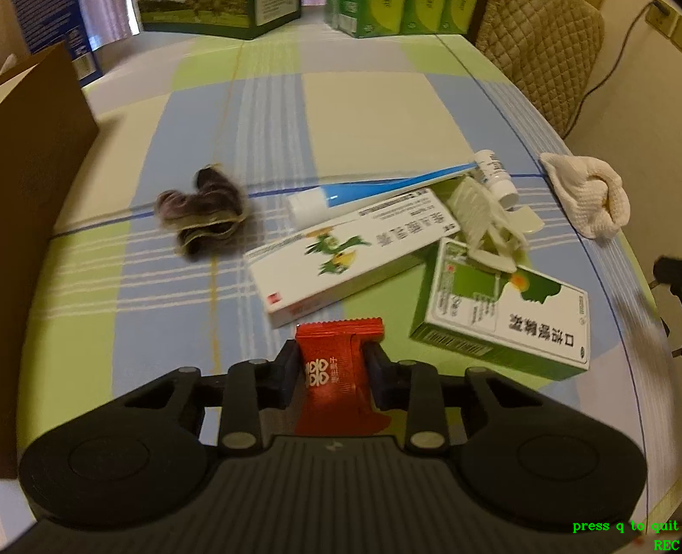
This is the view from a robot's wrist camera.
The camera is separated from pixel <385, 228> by 18.3 centimetres.
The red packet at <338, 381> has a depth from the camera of 13.7 centimetres.
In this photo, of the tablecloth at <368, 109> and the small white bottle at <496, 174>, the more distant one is the tablecloth.
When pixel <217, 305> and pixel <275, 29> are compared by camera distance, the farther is pixel <275, 29>.
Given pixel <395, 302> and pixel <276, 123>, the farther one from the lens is pixel <276, 123>.
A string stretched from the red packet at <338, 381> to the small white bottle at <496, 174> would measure 19.3 centimetres.
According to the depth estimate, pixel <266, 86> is 28.3 centimetres from the camera.
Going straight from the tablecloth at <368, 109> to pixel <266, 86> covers 11.0 centimetres.
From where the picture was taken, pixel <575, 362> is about 14.6 centimetres away.
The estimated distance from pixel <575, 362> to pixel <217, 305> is 21.5 centimetres.
